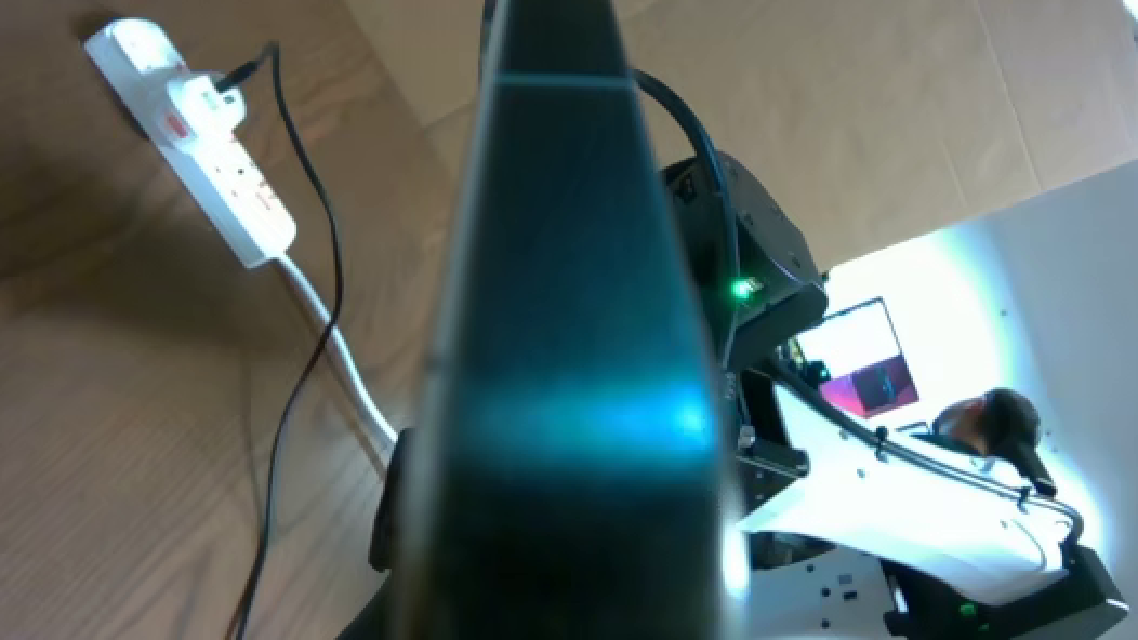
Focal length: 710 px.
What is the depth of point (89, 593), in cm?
36.8
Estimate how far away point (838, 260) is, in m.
0.898
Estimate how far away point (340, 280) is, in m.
0.664
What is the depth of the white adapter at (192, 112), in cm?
51.8
